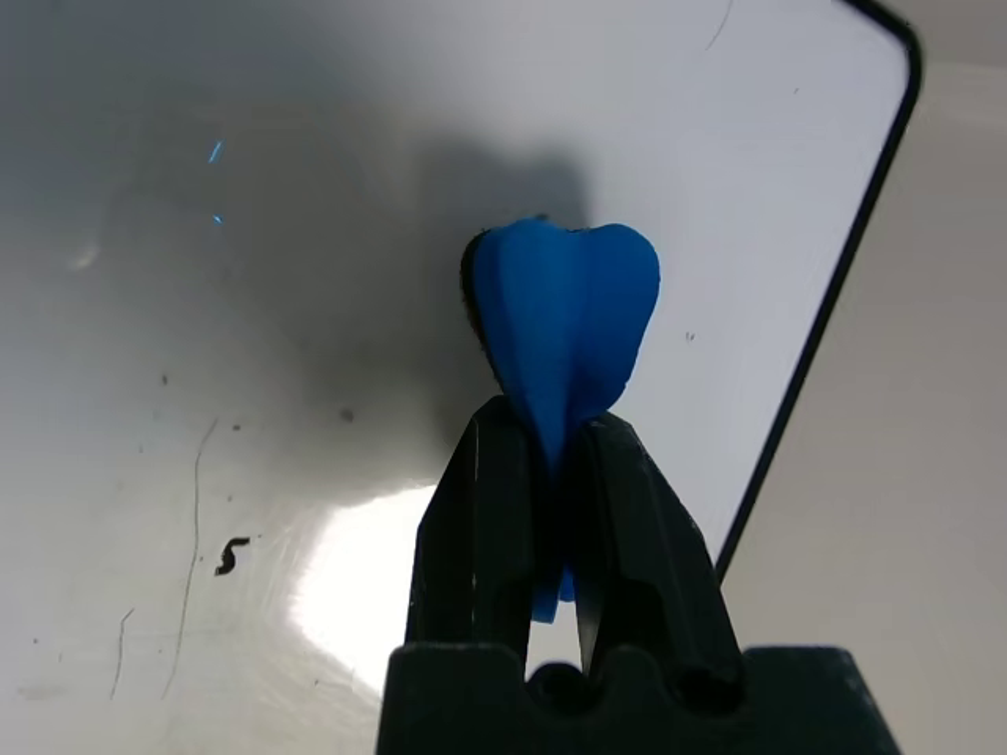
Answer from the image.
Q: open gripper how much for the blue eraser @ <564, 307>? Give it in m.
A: The blue eraser @ <564, 307>: about 0.029 m.
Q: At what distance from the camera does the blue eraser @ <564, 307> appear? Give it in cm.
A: 10.9 cm, roughly.
